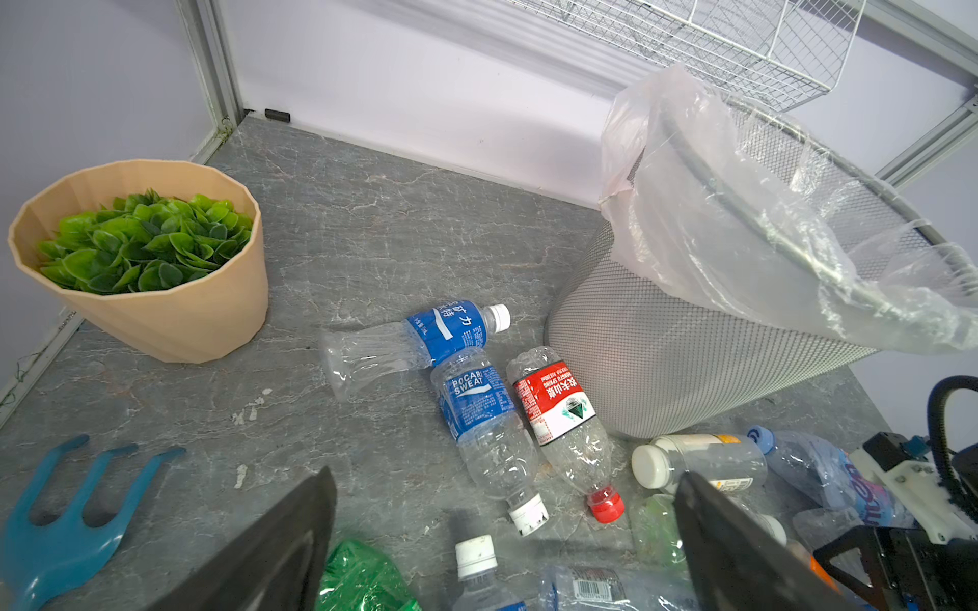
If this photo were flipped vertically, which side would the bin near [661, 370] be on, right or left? Right
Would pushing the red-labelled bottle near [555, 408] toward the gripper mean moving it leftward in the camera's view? Yes
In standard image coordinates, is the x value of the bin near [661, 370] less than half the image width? No
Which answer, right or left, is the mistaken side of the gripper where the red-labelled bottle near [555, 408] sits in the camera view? Left
